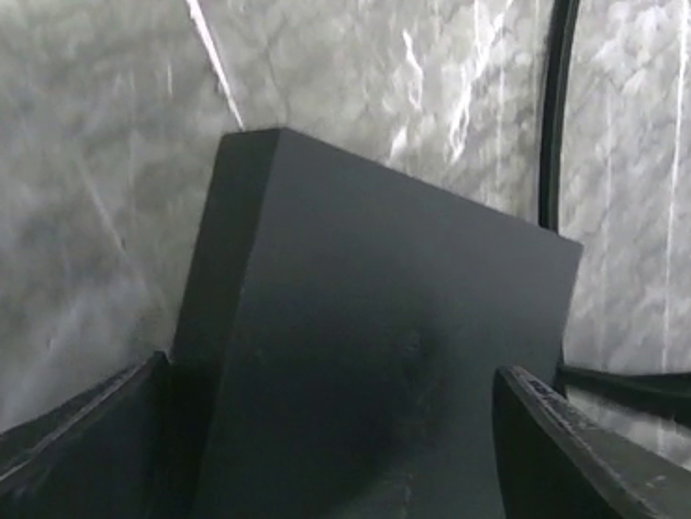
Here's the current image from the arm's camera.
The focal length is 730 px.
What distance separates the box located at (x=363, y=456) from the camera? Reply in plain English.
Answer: It's 15.9 centimeters away.
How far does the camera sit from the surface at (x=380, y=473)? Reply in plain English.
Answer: It's about 16.2 centimeters away.
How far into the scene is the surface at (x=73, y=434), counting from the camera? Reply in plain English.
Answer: The camera is 10.3 centimeters from the surface at (x=73, y=434).
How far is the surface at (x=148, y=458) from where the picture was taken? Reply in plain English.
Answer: About 13.6 centimeters.
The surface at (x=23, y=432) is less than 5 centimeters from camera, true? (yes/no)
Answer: no
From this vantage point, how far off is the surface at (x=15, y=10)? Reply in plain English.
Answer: The surface at (x=15, y=10) sits about 13.6 centimeters away.
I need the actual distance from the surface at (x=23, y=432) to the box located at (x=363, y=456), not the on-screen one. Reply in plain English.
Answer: Around 7.7 centimeters.
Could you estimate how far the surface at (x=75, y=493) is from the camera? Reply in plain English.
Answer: It's roughly 10.2 centimeters from the lens.
